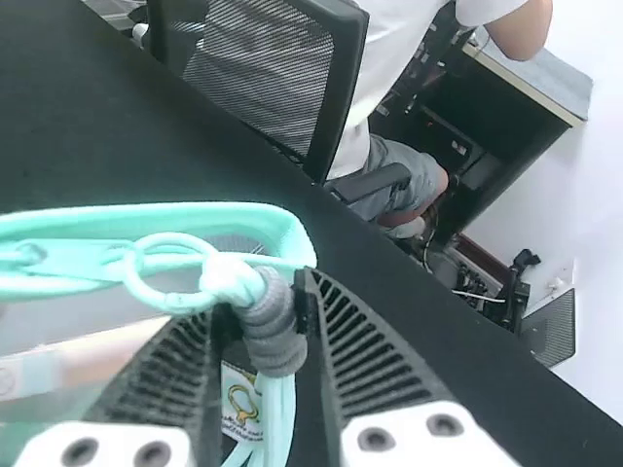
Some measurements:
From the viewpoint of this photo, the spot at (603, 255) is 1162 millimeters away.
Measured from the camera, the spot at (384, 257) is 475 millimeters away.
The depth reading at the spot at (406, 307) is 438 millimeters.
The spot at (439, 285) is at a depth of 479 millimeters.
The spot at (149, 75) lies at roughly 530 millimeters from the camera.
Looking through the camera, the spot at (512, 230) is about 1474 millimeters away.
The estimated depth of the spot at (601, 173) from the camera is 1241 millimeters.
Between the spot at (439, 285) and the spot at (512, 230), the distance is 1134 millimeters.
